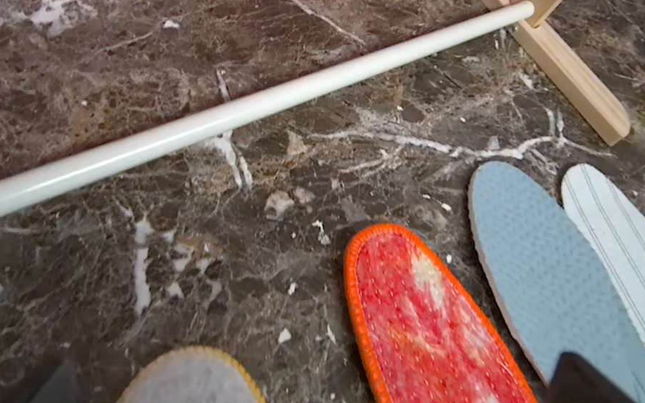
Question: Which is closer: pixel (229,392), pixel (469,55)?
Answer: Pixel (229,392).

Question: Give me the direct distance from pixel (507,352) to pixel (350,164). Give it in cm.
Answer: 11.6 cm.

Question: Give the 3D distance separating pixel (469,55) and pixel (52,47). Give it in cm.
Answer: 27.7 cm.

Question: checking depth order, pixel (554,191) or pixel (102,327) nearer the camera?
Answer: Pixel (102,327).

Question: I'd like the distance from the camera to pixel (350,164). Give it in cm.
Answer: 27.8 cm.

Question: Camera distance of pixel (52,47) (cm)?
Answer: 24.5 cm.

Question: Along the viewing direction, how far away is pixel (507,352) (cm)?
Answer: 25.3 cm.

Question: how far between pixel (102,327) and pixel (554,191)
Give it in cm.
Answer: 27.1 cm.

